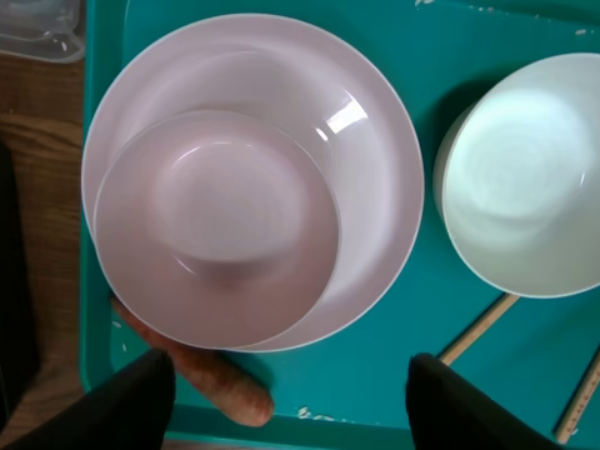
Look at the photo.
Trimming one side off the image so that the part of the teal tray seen at column 445, row 45 is cut out, which side goes, the left or right?
Answer:
right
Which direction, right or left, do you sweep the carrot seen at column 225, row 385 to get it farther from the gripper, as the camera sees it?
Answer:
left
For a person standing where the camera is and facing the same way, which hand, left or right, is farther from the white bowl seen at column 556, row 150?
Answer:
left
